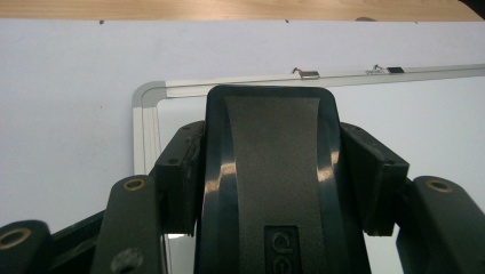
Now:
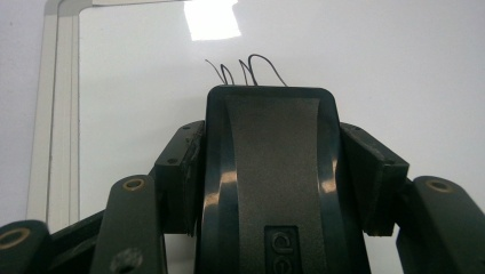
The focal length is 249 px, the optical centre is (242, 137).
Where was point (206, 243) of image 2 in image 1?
on the gripper
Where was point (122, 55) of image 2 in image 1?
hidden
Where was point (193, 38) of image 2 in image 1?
hidden
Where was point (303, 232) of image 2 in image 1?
on the gripper
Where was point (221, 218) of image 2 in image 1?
on the gripper
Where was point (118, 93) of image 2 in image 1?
hidden
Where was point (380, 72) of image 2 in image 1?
hidden
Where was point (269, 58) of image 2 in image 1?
hidden
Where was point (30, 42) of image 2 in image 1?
[115, 124]
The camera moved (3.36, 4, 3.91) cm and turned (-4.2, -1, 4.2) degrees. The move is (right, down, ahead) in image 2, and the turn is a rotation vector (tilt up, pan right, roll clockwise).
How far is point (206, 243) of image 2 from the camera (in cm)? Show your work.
In image 1: it moves with the camera, so can't triangulate
Depth ~ 6.7 cm
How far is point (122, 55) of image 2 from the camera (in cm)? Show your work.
In image 1: hidden, so can't triangulate
Depth ~ 13.9 cm
